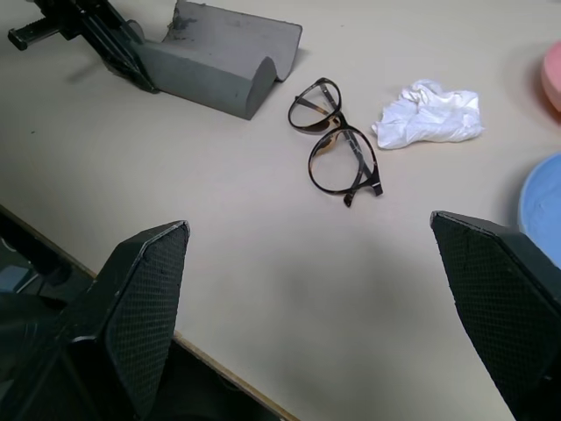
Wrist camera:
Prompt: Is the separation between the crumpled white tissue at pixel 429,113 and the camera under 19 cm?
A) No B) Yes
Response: A

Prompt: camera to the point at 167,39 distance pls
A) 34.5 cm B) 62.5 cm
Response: A

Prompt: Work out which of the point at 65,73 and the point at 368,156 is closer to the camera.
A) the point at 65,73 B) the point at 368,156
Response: B

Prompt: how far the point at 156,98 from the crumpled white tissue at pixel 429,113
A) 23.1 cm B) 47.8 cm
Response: A

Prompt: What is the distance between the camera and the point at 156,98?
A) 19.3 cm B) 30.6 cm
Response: B

